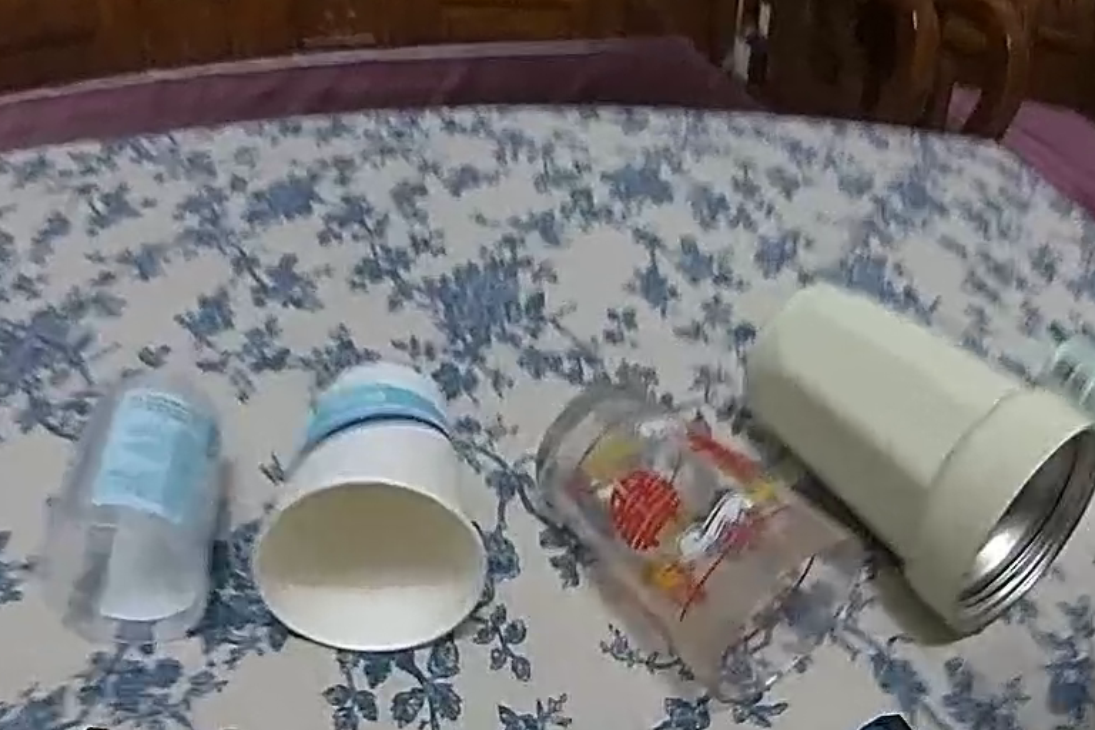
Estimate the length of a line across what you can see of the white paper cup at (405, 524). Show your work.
Real size ≈ 6.5 cm
Edge pixels: (288, 474), (489, 560)
Size in pixels = sqrt((489 - 288)^2 + (560 - 474)^2) = 219 px
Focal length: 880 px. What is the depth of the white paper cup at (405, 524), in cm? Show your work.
Depth = focal length * real size / size in pixels = 880 * 6.5 / 219 = 26.1 cm
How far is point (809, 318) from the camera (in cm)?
32.7
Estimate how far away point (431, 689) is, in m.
0.274
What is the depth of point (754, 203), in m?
0.549
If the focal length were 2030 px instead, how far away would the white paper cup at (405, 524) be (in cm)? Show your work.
Depth = focal length * real size / size in pixels = 2030 * 6.5 / 219 = 60.3 cm
